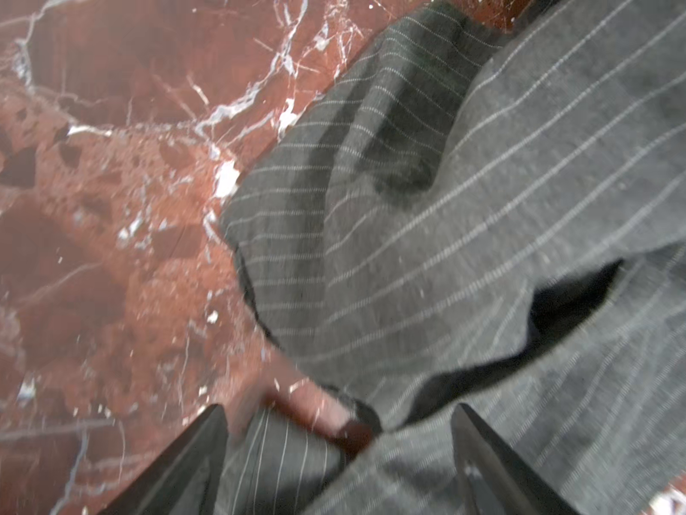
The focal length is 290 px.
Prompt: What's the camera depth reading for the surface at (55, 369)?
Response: Approx. 6.9 in.

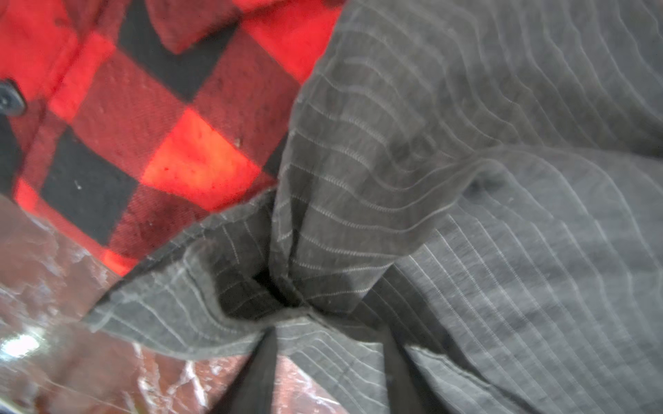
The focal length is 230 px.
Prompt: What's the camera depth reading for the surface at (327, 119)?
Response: Approx. 3.7 in.

